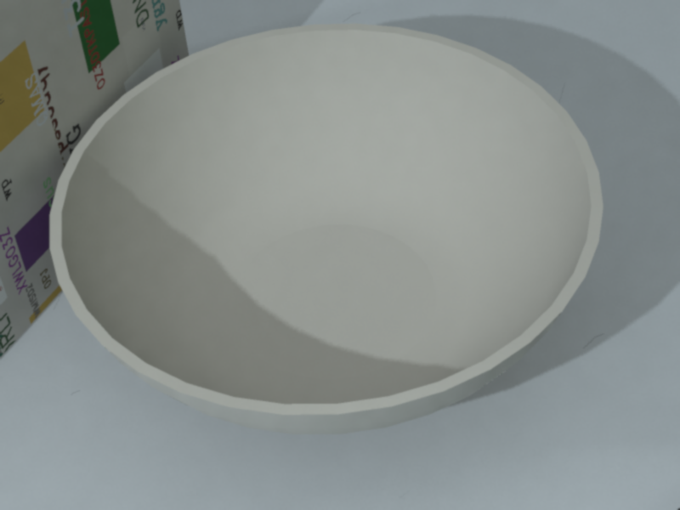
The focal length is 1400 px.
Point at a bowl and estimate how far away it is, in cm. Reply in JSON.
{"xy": [326, 226], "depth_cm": 41.3}
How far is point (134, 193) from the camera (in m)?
0.40
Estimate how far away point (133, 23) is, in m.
0.39
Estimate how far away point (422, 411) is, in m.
0.33
